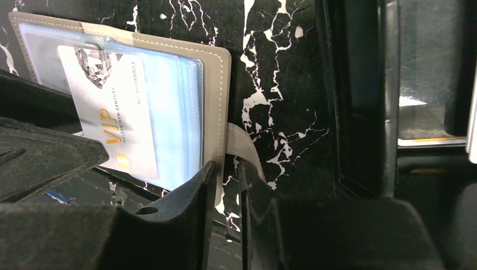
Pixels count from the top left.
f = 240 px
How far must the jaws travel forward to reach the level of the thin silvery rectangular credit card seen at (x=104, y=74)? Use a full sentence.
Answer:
For the fingertips to be even with the thin silvery rectangular credit card seen at (x=104, y=74), the arm must advance 3.8 centimeters.
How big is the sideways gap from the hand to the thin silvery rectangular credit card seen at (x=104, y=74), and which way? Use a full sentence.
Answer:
The sideways correction needed to align the end effector with the thin silvery rectangular credit card seen at (x=104, y=74) is 7.1 centimeters left.
